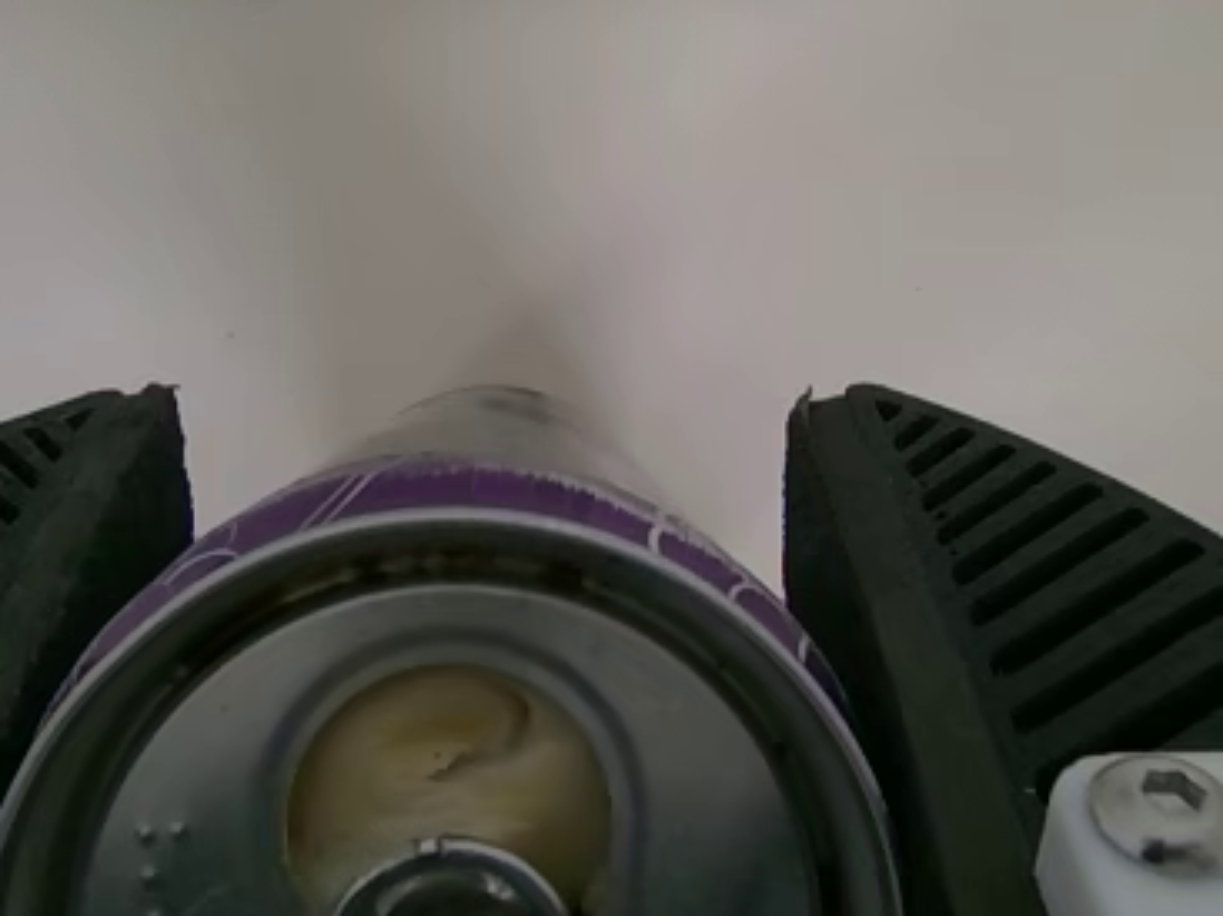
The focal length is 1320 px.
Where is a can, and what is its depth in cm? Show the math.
Pixel: (452, 880)
Endpoints: (25, 765), (863, 765)
Apparent span = 863 - 25 = 838 px
Actual span ≈ 5.0 cm
Depth = focal length * actual span / apparent span = 1320 * 5.0 / 838 = 7.9 cm
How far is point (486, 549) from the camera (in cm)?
8.2
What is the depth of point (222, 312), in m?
0.236
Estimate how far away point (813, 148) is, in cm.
25.0
